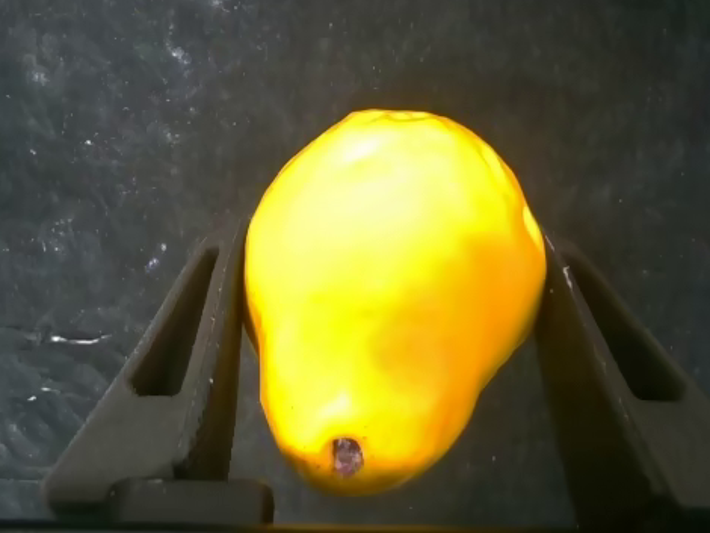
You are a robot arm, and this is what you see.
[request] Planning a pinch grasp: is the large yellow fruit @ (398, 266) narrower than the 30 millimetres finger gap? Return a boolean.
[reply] false
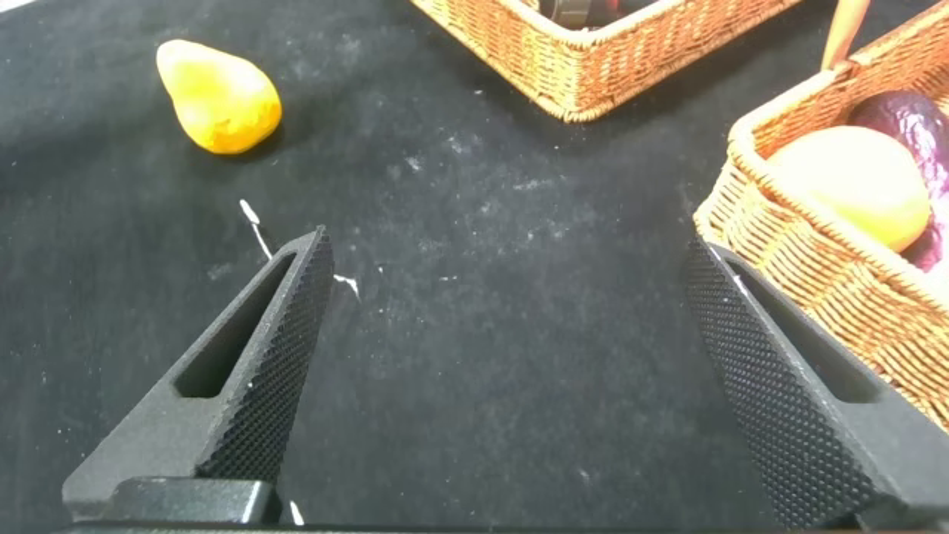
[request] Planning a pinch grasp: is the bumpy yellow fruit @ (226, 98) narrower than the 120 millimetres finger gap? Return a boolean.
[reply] true
